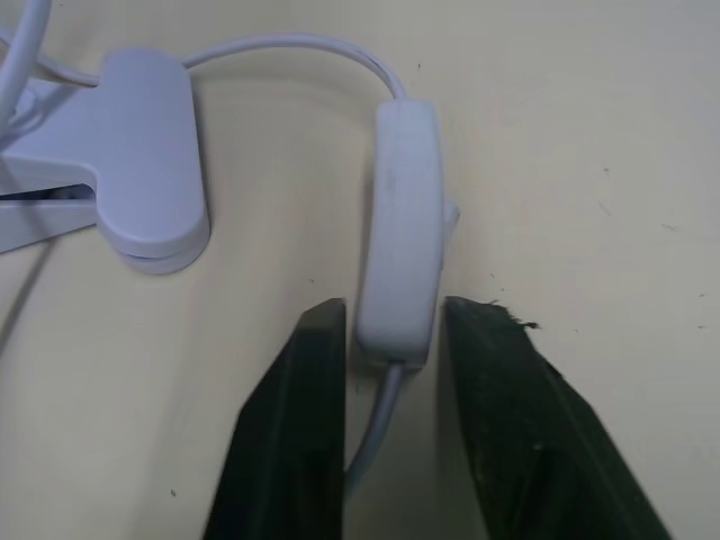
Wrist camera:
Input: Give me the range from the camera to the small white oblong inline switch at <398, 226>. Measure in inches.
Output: around 3.5 in
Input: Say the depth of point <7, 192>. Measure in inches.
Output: around 4.3 in
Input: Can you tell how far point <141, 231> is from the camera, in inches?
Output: around 4.1 in
